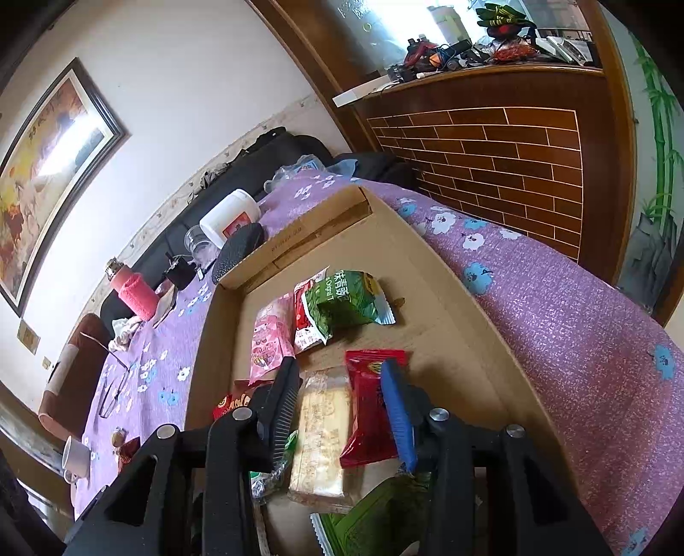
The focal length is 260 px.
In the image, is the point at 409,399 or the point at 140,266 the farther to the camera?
the point at 140,266

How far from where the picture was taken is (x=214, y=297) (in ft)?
0.926

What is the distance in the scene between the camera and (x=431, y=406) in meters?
0.085

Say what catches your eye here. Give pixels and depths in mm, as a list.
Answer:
- pale long bar [321, 432]: 134 mm
- red packet [370, 411]: 113 mm
- green pea bag [342, 302]: 167 mm

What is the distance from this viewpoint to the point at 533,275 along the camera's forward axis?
0.430 feet

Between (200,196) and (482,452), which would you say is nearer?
(482,452)

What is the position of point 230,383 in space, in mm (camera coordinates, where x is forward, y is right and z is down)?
(222, -100, 83)

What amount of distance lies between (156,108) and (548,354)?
1982 mm

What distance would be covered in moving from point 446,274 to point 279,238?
7.87 inches

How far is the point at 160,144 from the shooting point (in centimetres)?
117.5

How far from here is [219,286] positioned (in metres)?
0.297

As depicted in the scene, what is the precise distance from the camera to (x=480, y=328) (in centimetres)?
11.1

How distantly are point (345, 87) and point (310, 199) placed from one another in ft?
3.550

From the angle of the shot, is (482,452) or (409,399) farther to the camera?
(409,399)

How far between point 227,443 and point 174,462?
1.9 centimetres

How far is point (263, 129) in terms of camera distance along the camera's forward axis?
140.8cm

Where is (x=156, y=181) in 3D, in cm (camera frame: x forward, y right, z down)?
(127.6, -116.8, -73.3)

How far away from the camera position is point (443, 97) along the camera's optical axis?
578 mm
